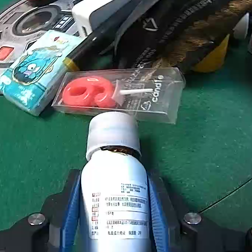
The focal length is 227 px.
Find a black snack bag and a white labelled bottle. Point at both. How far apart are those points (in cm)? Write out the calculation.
Black snack bag: at (189, 16), depth ~ 10.7 cm
White labelled bottle: at (115, 211), depth ~ 9.0 cm
Difference across the image ~ 10.1 cm
Depth difference = 10.7 - 9.0 = 1.7 cm
Straight-line distance = sqrt(difference across the image**2 + depth difference**2) = sqrt(10.1**2 + 1.7**2) = 10.2 cm
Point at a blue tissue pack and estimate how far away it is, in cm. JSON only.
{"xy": [34, 75], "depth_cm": 16.8}
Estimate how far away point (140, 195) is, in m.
0.10
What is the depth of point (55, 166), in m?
0.15
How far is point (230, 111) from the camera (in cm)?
14.3
